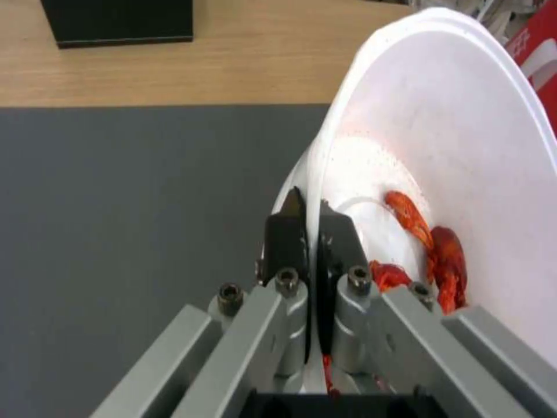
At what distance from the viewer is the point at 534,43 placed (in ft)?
0.88

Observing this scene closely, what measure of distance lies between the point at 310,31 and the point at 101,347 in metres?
0.55

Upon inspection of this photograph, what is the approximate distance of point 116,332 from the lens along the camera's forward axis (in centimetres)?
30.4

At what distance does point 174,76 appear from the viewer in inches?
18.12

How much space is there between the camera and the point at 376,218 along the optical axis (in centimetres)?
21.5

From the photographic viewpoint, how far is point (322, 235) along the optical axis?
0.368 feet

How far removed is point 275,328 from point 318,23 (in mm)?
626

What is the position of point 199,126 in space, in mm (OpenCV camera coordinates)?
(-118, -96, 432)

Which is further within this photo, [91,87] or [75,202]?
[91,87]

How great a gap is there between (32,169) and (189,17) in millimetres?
284

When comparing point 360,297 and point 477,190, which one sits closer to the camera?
point 360,297

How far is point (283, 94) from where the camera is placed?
0.50 metres

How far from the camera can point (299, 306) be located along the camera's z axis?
9.1 centimetres

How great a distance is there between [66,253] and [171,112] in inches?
7.92

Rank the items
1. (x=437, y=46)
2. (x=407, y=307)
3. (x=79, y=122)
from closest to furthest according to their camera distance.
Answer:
(x=407, y=307) → (x=437, y=46) → (x=79, y=122)

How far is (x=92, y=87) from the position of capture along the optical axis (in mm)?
418

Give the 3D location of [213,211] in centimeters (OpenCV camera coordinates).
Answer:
(-8.7, 0.1, 38.4)

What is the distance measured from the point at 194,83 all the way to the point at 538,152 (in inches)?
17.17

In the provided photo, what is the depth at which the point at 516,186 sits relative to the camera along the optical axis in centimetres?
19.8

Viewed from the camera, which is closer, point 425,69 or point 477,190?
point 425,69

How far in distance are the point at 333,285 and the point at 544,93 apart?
0.29 metres

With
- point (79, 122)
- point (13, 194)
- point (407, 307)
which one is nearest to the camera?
point (407, 307)

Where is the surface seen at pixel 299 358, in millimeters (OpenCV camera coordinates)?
(7, 38, 97)
